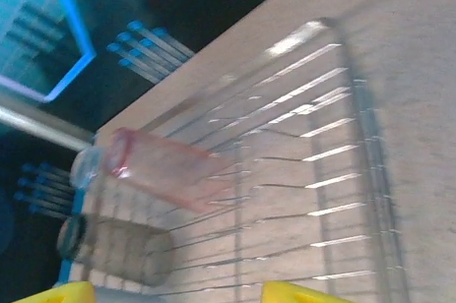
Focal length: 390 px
<question>fingertips to the rack seen at 348,165, forward component along the gripper's axis only? Reply in plain English.</question>
<answer>It's 0.282 meters.</answer>
<question>Tell me the sideways distance I'd have to cover to line up with the pink cup seen at 171,169. Reply in plain English.</question>
<answer>Roughly 0.004 meters left.</answer>
<question>can u tell if the smoky grey cup seen at 116,253 is left or right of gripper
Reply in plain English.</question>
<answer>Going by the photo, left.</answer>
<question>What's the z-distance of the pink cup seen at 171,169 from the camera? Reply in plain English.</question>
<answer>Looks like 0.467 meters.</answer>
